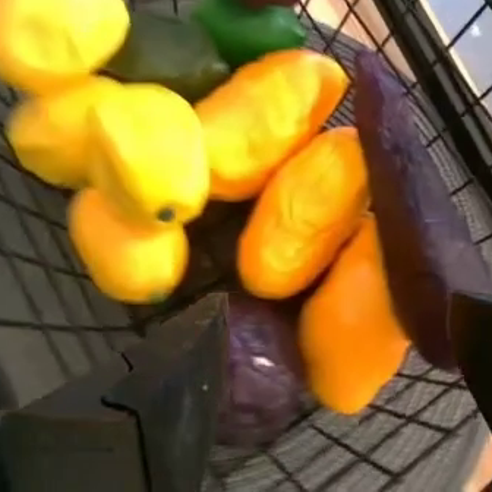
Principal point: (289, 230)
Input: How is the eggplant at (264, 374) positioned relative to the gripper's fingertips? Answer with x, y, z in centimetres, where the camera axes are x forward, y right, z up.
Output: (8.6, -2.5, -4.1)
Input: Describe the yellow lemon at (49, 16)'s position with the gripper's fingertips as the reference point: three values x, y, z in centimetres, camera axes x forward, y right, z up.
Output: (9.0, -11.7, 10.9)
